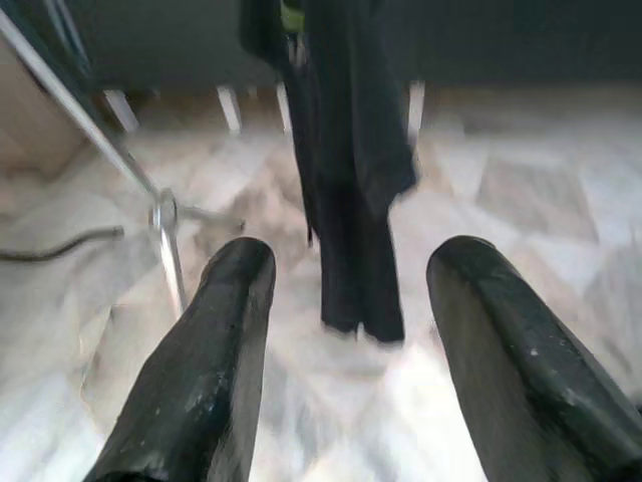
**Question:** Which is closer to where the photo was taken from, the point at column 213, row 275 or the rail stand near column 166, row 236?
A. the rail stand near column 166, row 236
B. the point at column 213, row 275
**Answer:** B

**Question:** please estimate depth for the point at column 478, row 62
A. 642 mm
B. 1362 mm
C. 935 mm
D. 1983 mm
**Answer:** C

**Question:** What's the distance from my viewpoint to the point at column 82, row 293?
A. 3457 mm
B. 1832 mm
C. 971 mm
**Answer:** C

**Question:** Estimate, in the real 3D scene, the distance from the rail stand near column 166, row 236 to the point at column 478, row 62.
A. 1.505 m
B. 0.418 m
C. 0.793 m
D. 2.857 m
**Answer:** C

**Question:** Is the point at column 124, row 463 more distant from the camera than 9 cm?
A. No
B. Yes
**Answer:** A

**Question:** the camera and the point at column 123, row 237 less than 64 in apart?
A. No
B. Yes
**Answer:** B

